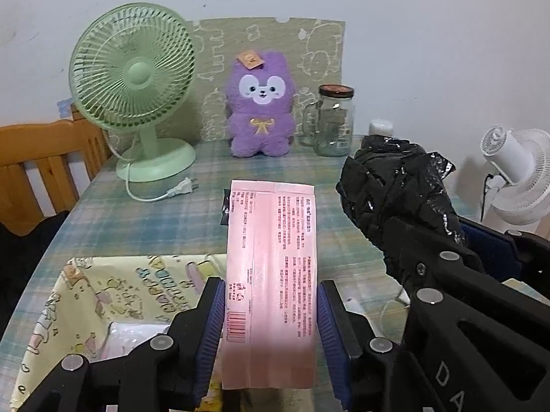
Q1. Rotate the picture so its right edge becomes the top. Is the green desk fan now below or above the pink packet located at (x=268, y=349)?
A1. Below.

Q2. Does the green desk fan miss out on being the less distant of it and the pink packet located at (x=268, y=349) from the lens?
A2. Yes.

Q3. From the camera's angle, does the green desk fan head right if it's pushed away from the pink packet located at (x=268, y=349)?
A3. No.

